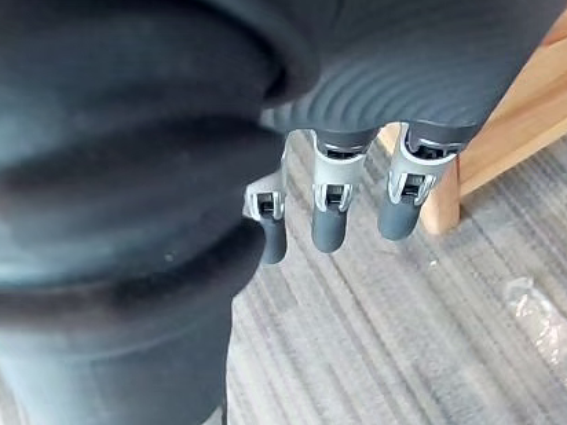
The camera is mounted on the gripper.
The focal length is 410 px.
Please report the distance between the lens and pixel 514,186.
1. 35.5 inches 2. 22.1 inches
2. 22.1 inches
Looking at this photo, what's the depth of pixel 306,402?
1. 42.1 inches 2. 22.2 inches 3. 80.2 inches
2. 22.2 inches
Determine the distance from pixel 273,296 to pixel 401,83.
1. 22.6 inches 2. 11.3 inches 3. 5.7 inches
1. 22.6 inches
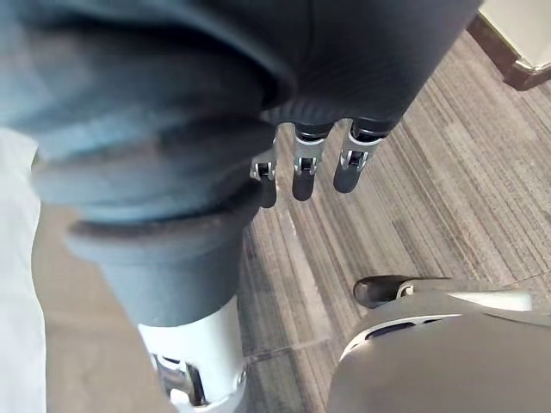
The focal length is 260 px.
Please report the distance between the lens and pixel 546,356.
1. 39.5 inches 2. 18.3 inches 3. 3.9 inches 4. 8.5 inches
3. 3.9 inches
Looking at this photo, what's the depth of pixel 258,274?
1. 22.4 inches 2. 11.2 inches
1. 22.4 inches
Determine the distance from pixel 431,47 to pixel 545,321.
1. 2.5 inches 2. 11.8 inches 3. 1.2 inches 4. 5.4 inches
4. 5.4 inches
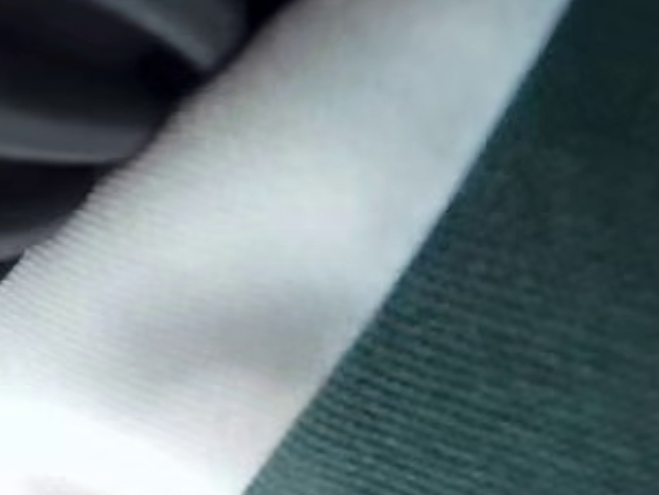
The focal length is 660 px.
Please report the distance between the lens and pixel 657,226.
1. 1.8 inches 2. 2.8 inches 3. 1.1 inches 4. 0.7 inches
2. 2.8 inches
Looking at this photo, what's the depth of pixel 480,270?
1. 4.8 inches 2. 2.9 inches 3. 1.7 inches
2. 2.9 inches
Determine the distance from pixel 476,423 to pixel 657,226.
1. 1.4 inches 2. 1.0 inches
2. 1.0 inches
